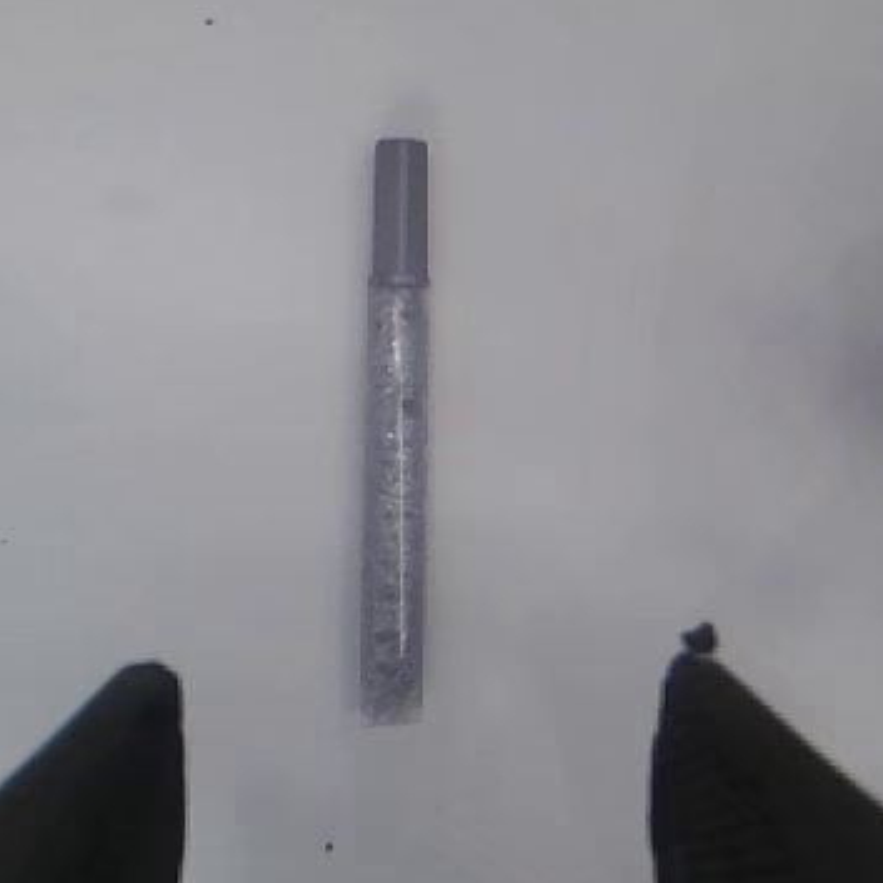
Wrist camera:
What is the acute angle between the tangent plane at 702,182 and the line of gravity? 90°.
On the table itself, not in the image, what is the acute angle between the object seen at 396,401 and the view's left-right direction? 89°.
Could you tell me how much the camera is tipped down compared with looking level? 82°.
